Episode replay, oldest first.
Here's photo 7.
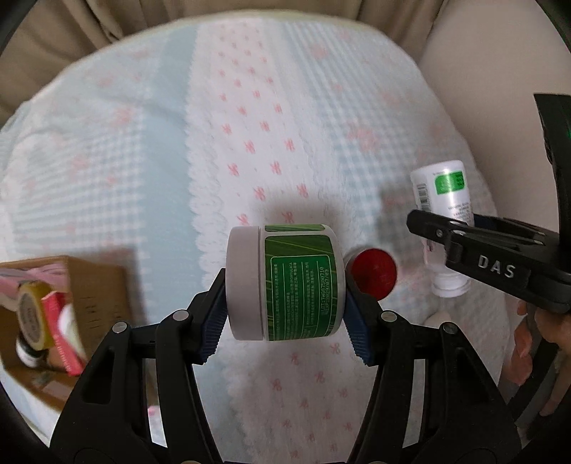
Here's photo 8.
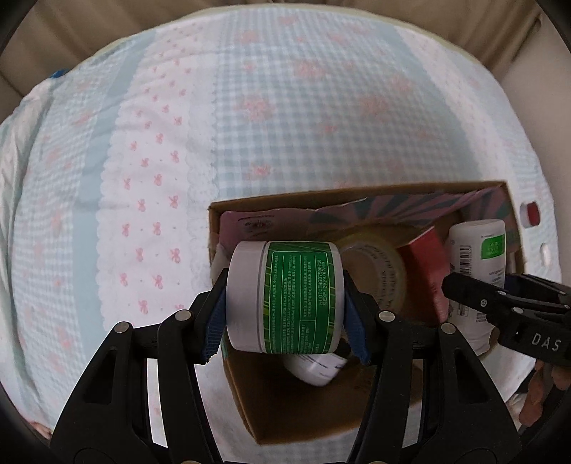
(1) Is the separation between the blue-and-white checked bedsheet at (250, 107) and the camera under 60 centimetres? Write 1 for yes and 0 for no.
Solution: 1
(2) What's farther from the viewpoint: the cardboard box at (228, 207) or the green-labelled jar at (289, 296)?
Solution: cardboard box
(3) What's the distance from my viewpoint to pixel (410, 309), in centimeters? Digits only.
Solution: 20.0
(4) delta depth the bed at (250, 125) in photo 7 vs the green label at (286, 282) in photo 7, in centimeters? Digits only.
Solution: 16.7
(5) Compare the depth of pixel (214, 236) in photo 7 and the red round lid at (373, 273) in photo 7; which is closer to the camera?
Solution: red round lid at (373, 273) in photo 7
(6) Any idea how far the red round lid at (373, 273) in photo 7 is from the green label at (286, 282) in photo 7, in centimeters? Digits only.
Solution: 12.8
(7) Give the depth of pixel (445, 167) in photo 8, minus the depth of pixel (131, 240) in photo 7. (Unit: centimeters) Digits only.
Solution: 4.9
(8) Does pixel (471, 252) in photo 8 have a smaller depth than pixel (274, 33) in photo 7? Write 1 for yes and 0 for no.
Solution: 1
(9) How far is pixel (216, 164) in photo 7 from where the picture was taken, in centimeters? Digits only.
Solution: 23.2
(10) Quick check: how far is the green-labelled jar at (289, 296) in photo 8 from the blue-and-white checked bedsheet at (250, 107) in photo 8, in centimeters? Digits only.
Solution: 23.8
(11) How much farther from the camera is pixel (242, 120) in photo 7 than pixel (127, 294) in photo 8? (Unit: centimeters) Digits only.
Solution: 6.3
